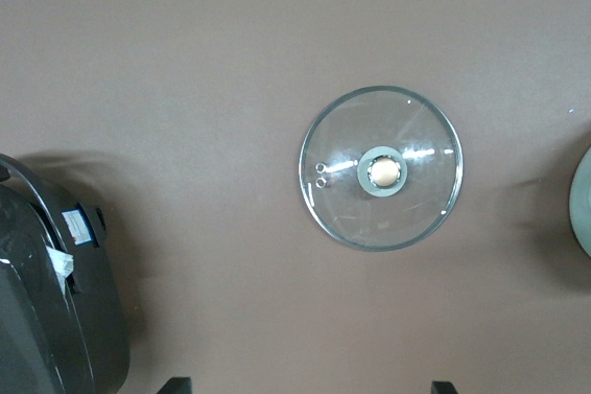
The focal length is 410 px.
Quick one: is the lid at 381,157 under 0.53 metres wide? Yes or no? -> Yes
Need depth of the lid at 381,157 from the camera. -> Around 56.0 centimetres.
